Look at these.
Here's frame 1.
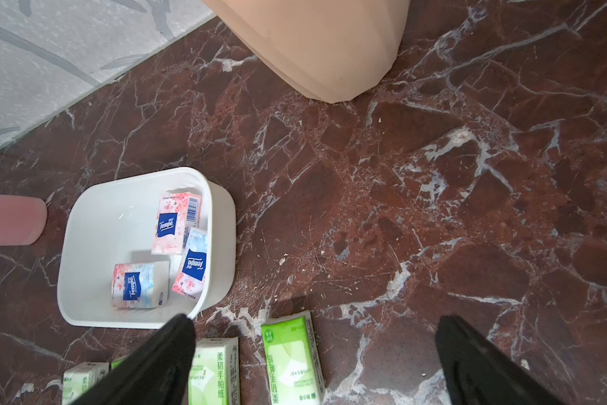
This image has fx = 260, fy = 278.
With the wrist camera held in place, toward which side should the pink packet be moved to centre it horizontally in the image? right
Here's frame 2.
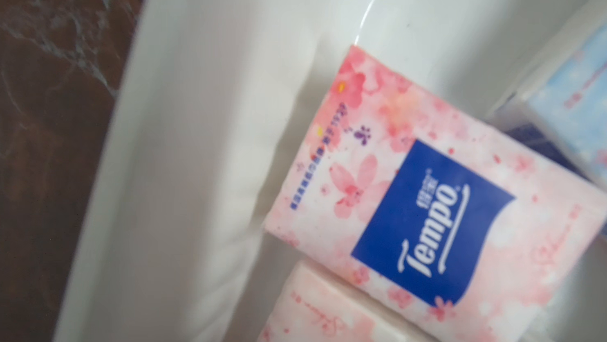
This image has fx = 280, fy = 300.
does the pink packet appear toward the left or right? right
